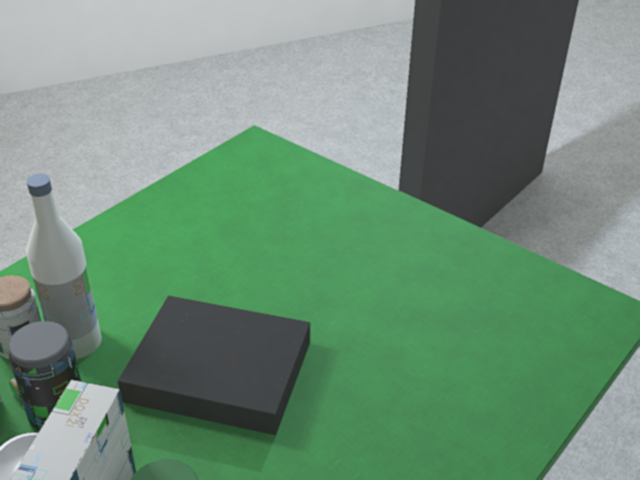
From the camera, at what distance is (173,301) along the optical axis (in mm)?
1304

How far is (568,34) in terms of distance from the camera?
2.535 m

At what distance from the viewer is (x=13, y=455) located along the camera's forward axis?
111.8 cm

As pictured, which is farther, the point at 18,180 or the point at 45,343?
the point at 18,180

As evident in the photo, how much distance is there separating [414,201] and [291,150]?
29.5 cm

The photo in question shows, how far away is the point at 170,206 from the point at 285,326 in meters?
0.431

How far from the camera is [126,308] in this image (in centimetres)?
135.7

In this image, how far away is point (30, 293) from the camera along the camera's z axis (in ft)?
4.017

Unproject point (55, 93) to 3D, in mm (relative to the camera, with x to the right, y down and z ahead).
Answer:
(-1025, -568, 3263)

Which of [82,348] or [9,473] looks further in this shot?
[82,348]

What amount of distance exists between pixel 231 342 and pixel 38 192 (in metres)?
0.346

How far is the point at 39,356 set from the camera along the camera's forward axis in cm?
107.7

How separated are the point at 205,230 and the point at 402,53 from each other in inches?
89.21

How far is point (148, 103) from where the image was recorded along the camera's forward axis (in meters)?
3.212

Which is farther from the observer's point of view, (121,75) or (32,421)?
(121,75)

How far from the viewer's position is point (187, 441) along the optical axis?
1152mm

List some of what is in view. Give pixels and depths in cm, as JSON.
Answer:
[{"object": "box", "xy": [217, 364], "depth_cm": 120.2}]

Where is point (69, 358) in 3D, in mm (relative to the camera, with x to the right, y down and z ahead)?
(-329, 156, 1106)
